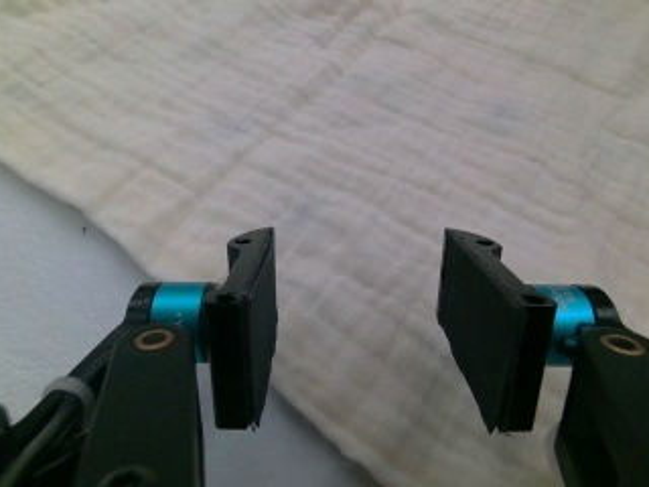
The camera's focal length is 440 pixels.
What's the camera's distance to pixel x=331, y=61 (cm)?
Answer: 17.9 centimetres
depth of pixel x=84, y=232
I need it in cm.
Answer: 13.3 centimetres
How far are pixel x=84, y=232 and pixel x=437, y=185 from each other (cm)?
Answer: 11.4 centimetres
